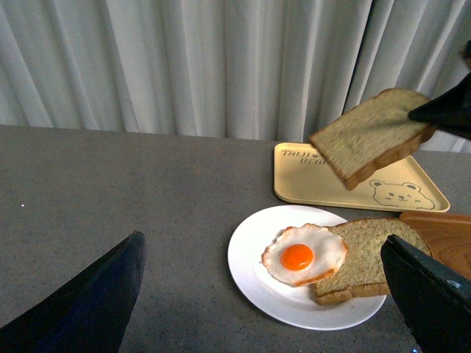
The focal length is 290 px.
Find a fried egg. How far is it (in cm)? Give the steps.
Location: (307, 254)
Opposite edges: (279, 281), (329, 231)
Apparent size = sqrt((329 - 279)**2 + (281 - 231)**2) = 71 px
Physical size ~ 9.0 cm
Distance from the camera = focal length * physical size / apparent size = 290 * 9.0 / 71 = 36.8 cm
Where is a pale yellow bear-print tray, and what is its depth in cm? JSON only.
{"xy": [399, 187], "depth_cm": 57.0}
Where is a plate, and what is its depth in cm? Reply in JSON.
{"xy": [291, 305], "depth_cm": 33.7}
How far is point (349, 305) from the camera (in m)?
0.329
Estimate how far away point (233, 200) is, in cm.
53.0
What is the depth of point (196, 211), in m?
0.501
